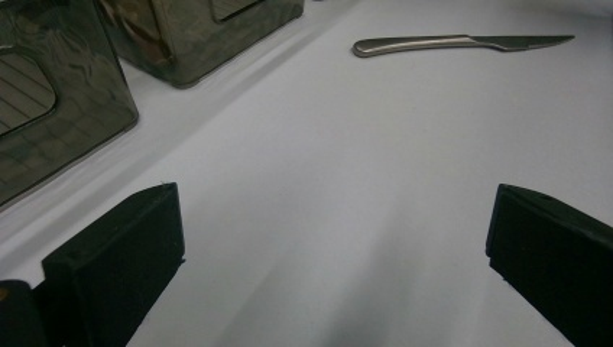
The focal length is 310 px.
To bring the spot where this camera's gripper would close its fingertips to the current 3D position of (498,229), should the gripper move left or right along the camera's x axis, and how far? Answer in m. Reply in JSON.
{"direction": "right", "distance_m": 0.041}

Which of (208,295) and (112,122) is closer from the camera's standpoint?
(208,295)

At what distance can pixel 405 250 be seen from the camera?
148mm

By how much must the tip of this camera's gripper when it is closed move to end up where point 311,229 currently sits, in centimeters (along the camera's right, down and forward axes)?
(-0.7, 1.9, 3.7)

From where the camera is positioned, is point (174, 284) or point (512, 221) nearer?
point (512, 221)

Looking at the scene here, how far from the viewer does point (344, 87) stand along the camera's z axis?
0.22 meters

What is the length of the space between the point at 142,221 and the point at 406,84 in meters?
0.21

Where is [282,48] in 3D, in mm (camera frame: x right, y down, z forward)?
(-19, -100, 249)

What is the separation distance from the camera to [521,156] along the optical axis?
0.19 m

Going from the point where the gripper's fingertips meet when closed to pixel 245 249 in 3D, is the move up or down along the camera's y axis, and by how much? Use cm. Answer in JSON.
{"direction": "down", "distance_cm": 2.7}

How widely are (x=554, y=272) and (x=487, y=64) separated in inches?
9.60

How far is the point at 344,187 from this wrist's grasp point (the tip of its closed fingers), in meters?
0.06

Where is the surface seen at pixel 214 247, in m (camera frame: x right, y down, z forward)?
(-0.041, 0.033, 0.141)

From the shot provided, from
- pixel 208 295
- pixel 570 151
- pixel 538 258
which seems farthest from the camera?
pixel 570 151

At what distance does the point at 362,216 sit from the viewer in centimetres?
15.8

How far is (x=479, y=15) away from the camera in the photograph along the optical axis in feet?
1.05

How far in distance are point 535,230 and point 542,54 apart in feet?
0.94

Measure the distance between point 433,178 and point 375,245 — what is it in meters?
0.06

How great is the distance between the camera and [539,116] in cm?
22.2

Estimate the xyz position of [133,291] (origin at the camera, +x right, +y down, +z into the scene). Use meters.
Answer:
(-0.037, 0.026, 0.068)

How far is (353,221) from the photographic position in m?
0.15

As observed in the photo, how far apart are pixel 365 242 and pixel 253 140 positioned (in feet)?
0.28

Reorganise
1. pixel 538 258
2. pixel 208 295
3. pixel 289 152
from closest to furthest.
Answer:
pixel 538 258, pixel 208 295, pixel 289 152

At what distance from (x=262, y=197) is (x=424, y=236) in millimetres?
82

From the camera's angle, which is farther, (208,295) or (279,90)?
(279,90)

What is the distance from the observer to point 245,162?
6.80 inches

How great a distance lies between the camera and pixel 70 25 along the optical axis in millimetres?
132
